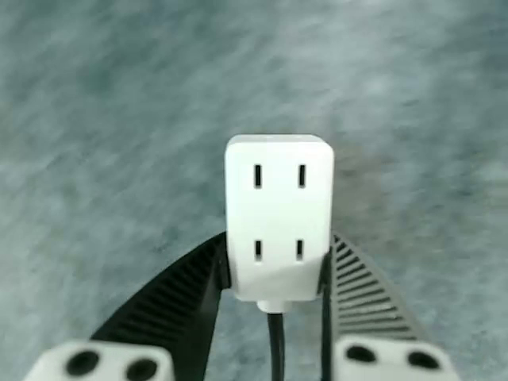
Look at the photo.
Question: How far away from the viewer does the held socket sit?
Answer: 10.2 cm

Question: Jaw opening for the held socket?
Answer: 3.1 cm

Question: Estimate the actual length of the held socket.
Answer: 5.8 cm

